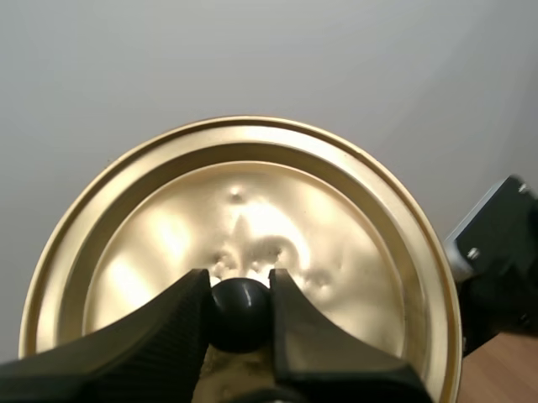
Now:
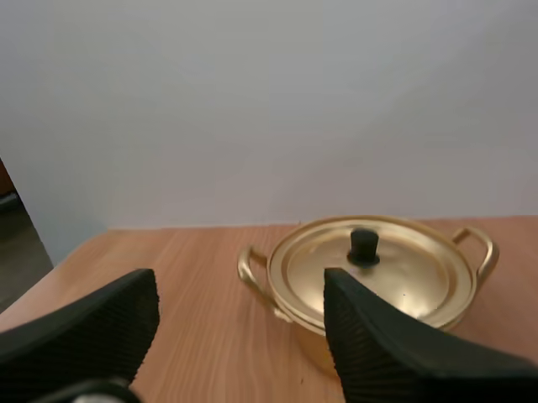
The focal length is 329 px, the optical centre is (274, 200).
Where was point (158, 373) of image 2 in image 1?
out of view
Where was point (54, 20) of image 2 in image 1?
out of view
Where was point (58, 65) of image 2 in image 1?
out of view
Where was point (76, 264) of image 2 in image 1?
out of view
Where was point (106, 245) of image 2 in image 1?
out of view
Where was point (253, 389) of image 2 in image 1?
out of view
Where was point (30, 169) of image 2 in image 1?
out of view
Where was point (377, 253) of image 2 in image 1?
out of view
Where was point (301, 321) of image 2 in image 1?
out of view
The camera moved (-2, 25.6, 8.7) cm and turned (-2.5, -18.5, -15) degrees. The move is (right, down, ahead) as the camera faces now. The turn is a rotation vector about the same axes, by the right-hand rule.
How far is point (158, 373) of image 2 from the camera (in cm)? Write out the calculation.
In image 1: out of view, so can't triangulate
Depth by eye ≈ 27.8 cm
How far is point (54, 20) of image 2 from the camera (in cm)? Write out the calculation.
In image 1: out of view, so can't triangulate
Depth by eye ≈ 40.7 cm
